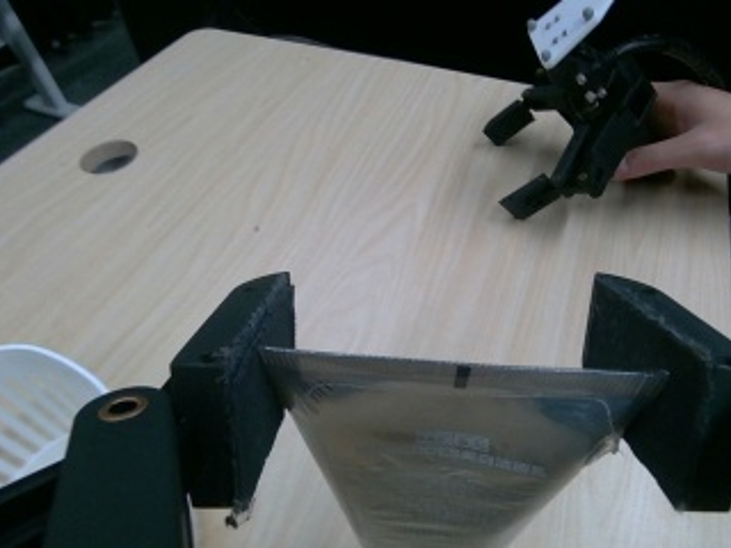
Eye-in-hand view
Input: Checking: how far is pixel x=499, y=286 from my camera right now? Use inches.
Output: Looks like 13.4 inches.
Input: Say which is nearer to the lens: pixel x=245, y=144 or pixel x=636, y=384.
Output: Pixel x=636, y=384 is nearer the lens.
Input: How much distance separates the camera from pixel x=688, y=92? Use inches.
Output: I'd estimate 13.3 inches.
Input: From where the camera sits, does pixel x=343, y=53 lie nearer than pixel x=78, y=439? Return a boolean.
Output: false
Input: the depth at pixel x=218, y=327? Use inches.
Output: Roughly 3.1 inches.
